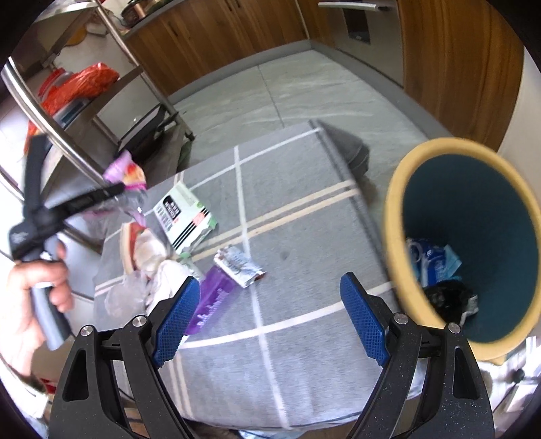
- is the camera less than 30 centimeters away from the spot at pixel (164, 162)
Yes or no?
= no
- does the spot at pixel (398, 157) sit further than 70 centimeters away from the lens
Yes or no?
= no
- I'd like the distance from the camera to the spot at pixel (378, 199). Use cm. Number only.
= 45.9
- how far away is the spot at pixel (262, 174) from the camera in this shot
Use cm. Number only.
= 29.0
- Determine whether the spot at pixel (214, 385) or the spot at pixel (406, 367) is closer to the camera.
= spot at pixel (406, 367)
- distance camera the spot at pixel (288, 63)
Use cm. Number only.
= 106.5
